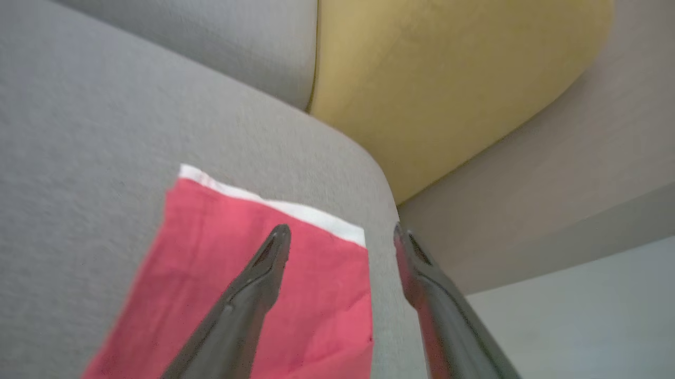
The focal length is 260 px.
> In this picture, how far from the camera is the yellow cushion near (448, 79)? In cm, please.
35.6 centimetres.
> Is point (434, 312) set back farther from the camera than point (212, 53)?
Nope.
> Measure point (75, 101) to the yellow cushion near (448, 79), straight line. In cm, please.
40.2 centimetres.
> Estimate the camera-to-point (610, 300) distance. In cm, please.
48.5 centimetres.
